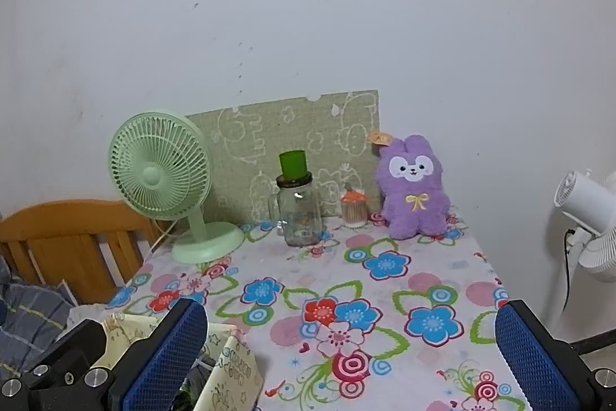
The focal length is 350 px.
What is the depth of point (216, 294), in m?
0.562
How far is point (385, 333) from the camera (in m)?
0.443
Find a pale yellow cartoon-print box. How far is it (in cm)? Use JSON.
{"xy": [217, 410], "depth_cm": 25.8}
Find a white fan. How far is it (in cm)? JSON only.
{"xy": [614, 229], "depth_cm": 60.8}
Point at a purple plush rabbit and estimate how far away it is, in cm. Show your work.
Position in the image: (413, 189)
Opposite edges: (381, 193), (442, 182)
Apparent size = sqrt((442 - 381)^2 + (193 - 182)^2) = 62 px
Actual size ≈ 12.6 cm
Distance = focal length * actual size / apparent size = 350 * 12.6 / 62 = 71.1 cm
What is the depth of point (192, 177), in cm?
58.3
